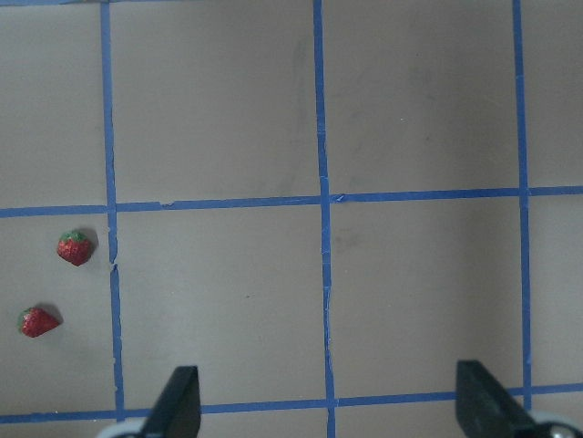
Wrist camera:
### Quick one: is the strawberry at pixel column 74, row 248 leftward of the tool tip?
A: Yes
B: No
A

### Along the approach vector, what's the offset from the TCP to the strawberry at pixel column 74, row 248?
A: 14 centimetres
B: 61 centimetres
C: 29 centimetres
C

